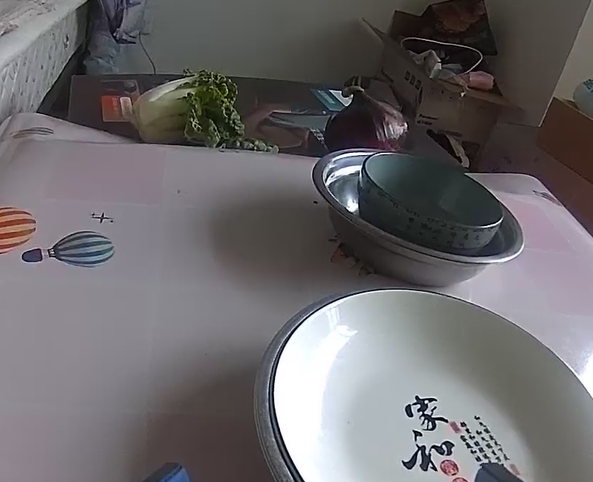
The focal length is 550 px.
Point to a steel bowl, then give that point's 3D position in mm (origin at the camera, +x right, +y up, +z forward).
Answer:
(399, 256), at (70, -10, 370)

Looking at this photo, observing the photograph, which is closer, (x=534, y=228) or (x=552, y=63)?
(x=534, y=228)

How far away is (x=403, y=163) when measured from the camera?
45.0 centimetres

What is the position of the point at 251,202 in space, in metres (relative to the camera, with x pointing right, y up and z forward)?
(-0.037, 0.032, 0.447)

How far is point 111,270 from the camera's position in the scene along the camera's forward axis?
1.124 feet

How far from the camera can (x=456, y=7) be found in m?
1.740

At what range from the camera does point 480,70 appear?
1679mm

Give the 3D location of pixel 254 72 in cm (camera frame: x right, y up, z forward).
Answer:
(-15.4, 61.8, 191.6)

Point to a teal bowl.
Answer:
[428, 205]

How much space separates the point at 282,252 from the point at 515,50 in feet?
5.139

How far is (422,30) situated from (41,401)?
184.6 cm

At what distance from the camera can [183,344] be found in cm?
29.8

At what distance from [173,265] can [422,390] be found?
0.592 feet

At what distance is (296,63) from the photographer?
6.317ft

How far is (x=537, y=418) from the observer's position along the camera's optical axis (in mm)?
280

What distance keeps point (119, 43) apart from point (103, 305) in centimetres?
136.5

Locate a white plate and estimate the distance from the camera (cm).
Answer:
[399,386], 28.5 cm

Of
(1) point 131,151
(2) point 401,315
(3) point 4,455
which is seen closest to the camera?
(3) point 4,455

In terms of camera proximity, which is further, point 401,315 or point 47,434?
point 401,315

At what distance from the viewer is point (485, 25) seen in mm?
1692
